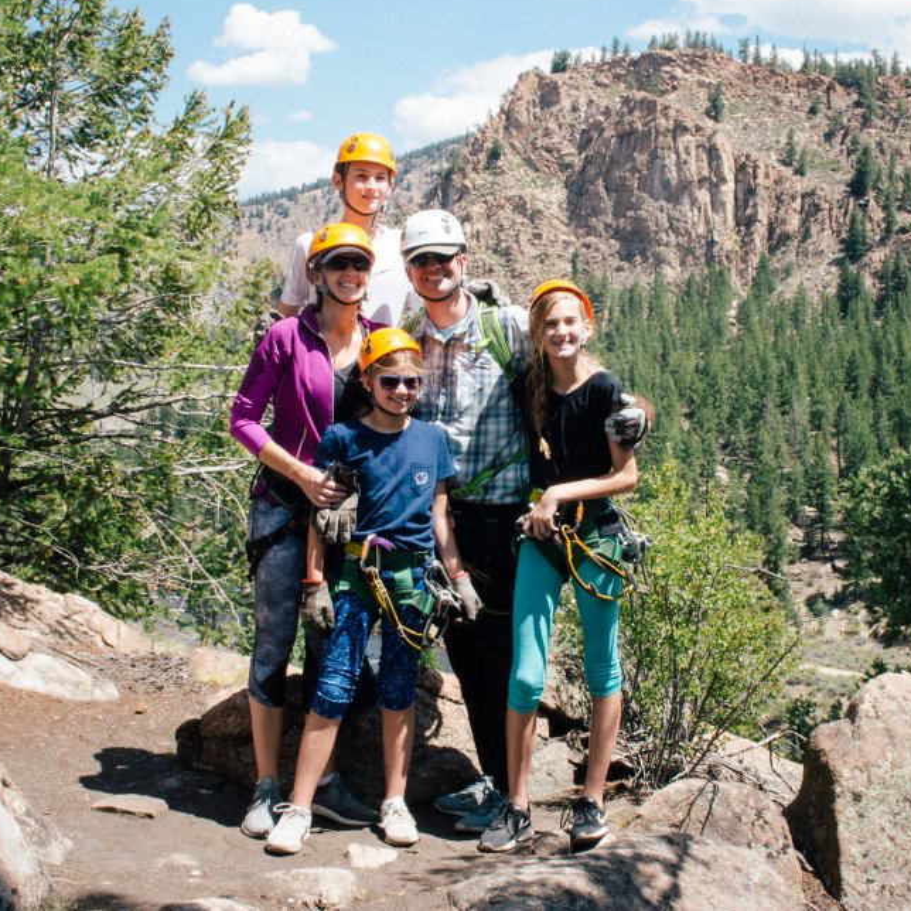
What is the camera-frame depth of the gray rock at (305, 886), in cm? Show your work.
Edge pixels: (264, 888), (359, 888)
Physical size across the view ≈ 34.3 cm
Size in pixels = 359 - 264 = 95 px
Focal length ≈ 1020 px
Depth = focal length · physical size / size in pixels = 1020 · 34.3 / 95 = 368.3 cm
